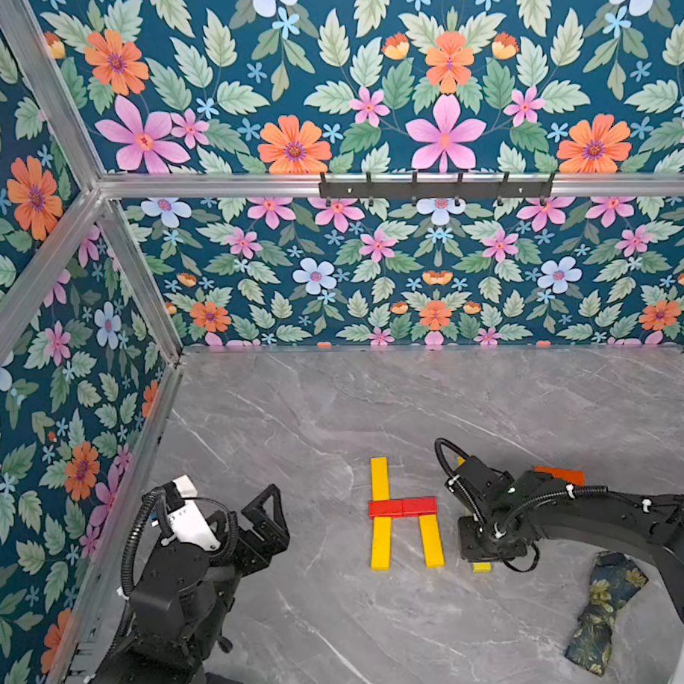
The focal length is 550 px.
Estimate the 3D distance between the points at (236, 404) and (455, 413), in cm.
45.5
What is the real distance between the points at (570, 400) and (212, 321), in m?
0.792
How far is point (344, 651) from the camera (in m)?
0.830
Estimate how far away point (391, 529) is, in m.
0.944
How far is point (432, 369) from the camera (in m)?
1.196
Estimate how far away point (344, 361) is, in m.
1.201
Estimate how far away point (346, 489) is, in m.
1.006
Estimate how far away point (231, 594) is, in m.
0.590
